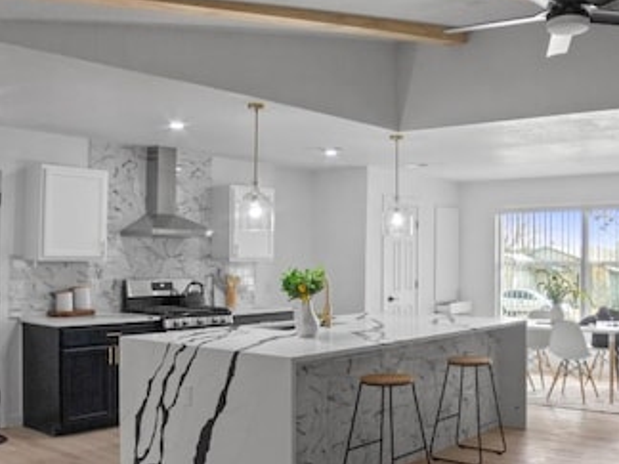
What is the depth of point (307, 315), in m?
4.680
